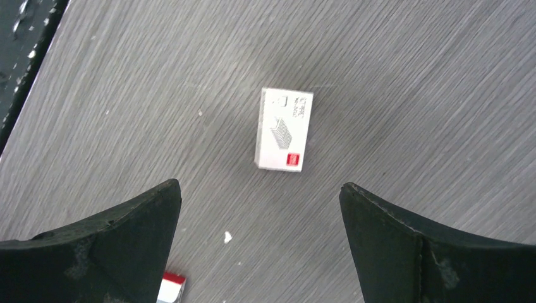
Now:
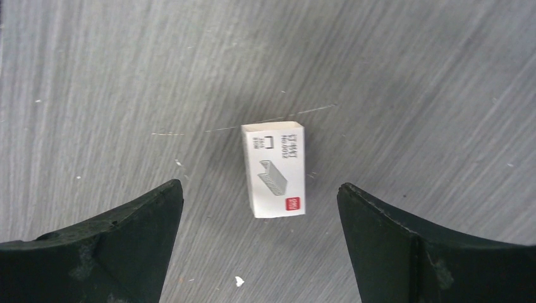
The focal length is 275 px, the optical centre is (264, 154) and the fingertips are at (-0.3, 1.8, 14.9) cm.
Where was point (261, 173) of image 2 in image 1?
[272, 127]
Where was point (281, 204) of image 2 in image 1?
[283, 158]
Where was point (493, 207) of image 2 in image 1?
[453, 195]
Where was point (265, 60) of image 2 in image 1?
[292, 38]
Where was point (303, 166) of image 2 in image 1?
[307, 127]
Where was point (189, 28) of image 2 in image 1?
[237, 1]
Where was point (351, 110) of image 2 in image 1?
[352, 91]
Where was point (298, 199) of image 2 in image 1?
[297, 156]
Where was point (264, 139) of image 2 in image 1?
[280, 98]
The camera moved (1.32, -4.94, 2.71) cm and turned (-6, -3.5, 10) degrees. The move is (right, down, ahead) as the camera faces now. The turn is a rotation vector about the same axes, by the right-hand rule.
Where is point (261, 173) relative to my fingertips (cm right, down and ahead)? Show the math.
Match in image 1: (272, 127)
Lens distortion: small
Corrected for the turn = (272, 127) rotated by (6, 3.5, -10) degrees = (282, 95)
Shift in y = 95 - 173 = -78 px
Pixels from centre = 95 - 154 = -59 px
Depth = (focal length * move down - pixels from centre * move ahead) / shift = (275 * (-4.94) - (-59) * 2.71) / (-78) = (-1358.5 - (-159.89)) / (-78) = -1198.61 / (-78) = 15.4 cm
Right of the camera = (x - centre x) * depth / focal length = (261 - 264) * 15.4 / 275 = -0.2 cm
Down from the camera = (y - centre y) * depth / focal length = (173 - 154) * 15.4 / 275 = 1.1 cm
From the fingertips = (right, down, depth) - fingertips = (-0.2, 1.1, 15.4) - (-0.3, 1.8, 14.9) = (0.1, -0.7, 0.5) cm
Would the fingertips close on that exact spot? maybe
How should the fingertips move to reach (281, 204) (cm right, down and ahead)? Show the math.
Match in image 1: (283, 158)
Lens distortion: small
Corrected for the turn = (283, 158) rotated by (6, 3.5, -10) degrees = (298, 124)
Shift in y = 124 - 204 = -80 px
Pixels from centre = 124 - 154 = -30 px
Depth = (focal length * move down - pixels from centre * move ahead) / shift = (275 * (-4.94) - (-30) * 2.71) / (-80) = (-1358.5 - (-81.3)) / (-80) = -1277.2 / (-80) = 16.0 cm
Right of the camera = (x - centre x) * depth / focal length = (281 - 264) * 16.0 / 275 = 1.0 cm
Down from the camera = (y - centre y) * depth / focal length = (204 - 154) * 16.0 / 275 = 2.9 cm
From the fingertips = (right, down, depth) - fingertips = (1.0, 2.9, 16.0) - (-0.3, 1.8, 14.9) = (1.3, 1.1, 1.1) cm
Would the fingertips close on that exact spot? maybe
